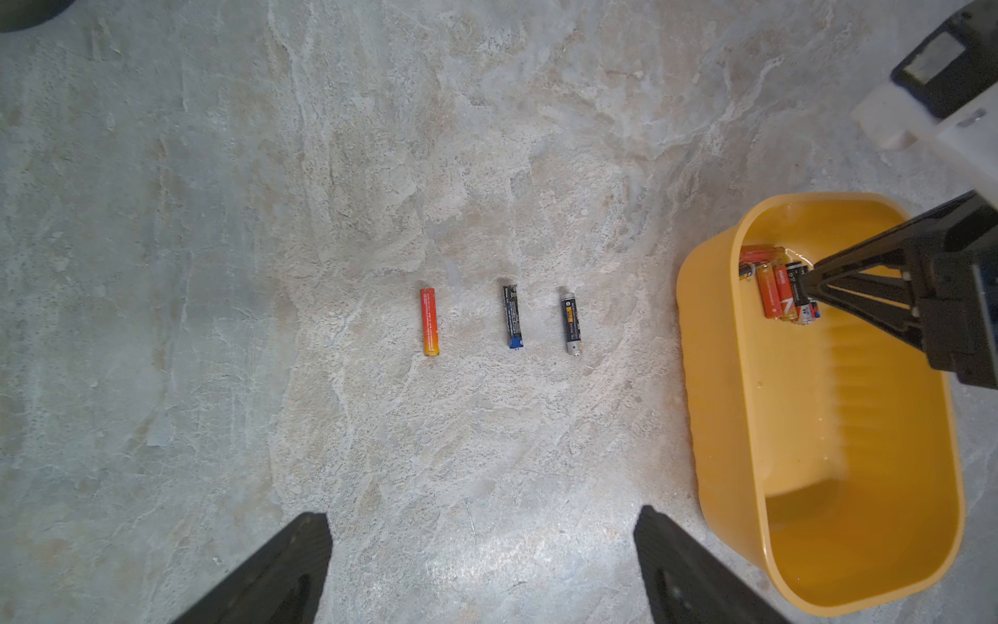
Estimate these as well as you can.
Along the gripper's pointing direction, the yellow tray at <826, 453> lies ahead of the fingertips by fifteen centimetres.
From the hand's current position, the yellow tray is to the right.
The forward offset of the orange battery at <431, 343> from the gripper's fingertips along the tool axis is fourteen centimetres.
